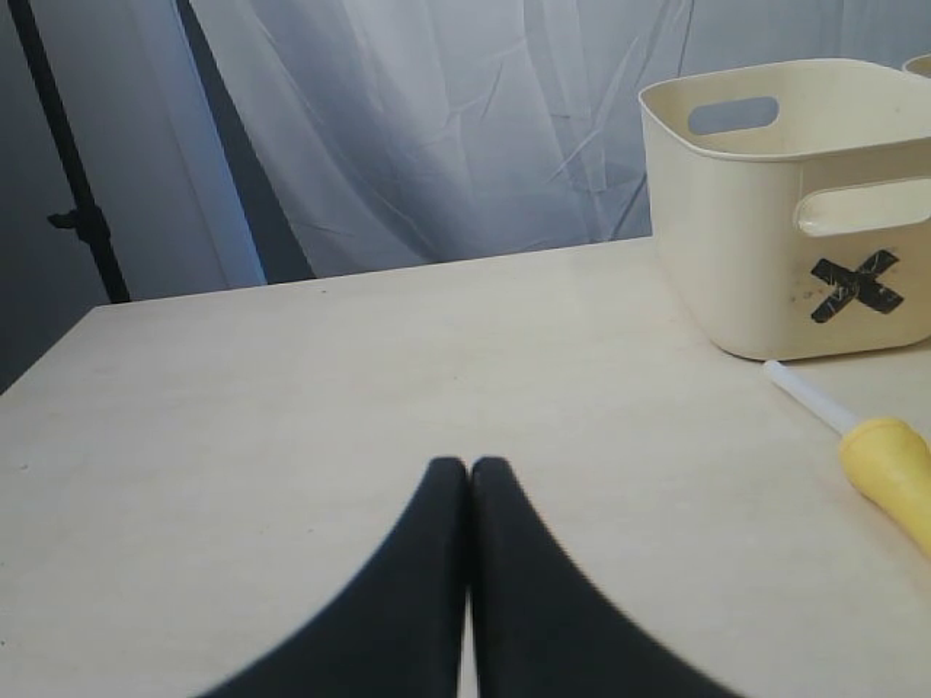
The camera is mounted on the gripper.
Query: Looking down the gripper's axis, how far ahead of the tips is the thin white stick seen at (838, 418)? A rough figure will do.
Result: 27 centimeters
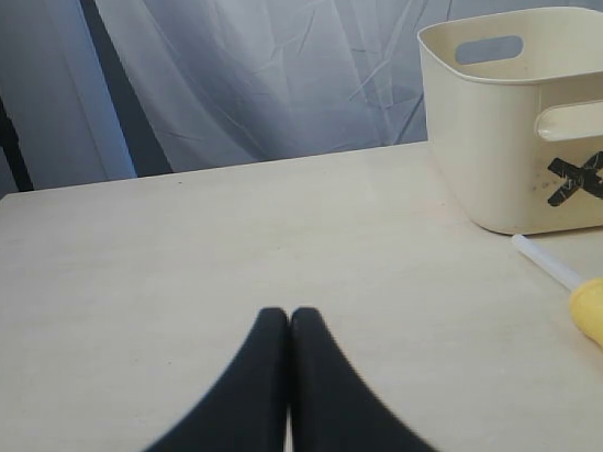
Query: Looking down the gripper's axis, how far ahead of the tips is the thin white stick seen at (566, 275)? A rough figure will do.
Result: 26 centimeters
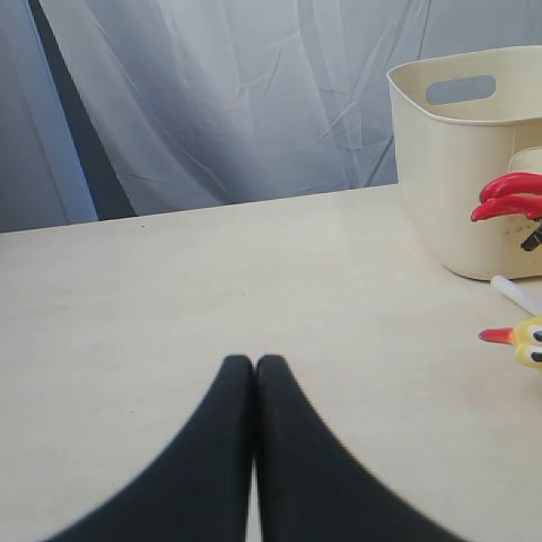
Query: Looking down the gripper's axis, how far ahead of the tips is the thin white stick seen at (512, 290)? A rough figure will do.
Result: 31 centimeters
